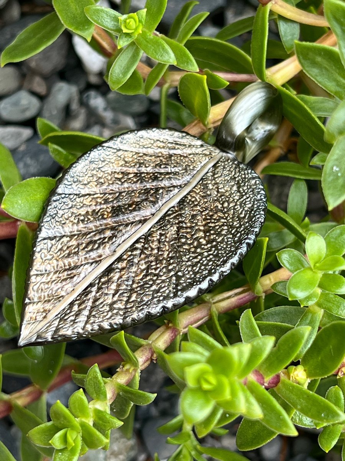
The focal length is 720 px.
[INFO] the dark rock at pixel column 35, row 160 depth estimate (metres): 0.162
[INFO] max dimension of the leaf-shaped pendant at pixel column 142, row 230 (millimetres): 55
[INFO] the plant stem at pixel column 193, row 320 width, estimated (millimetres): 3
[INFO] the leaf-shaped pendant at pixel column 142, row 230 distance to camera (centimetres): 11.5
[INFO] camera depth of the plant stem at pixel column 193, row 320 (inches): 4.8
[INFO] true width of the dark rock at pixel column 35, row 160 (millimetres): 9
